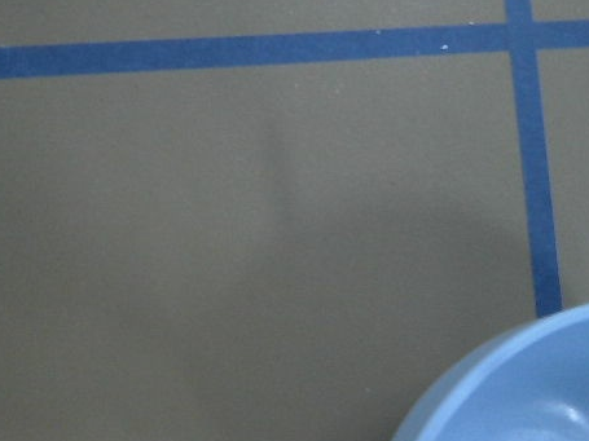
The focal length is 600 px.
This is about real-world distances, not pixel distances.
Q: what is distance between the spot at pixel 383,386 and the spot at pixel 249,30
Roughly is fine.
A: 13 centimetres.
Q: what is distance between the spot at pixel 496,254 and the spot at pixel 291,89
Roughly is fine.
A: 9 centimetres.
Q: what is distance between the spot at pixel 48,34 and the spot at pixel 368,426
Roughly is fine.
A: 16 centimetres.
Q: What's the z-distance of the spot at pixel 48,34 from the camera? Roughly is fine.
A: 19 centimetres.
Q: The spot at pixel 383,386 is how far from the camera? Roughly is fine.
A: 20 centimetres.
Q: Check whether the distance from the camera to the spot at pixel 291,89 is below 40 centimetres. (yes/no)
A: Yes.
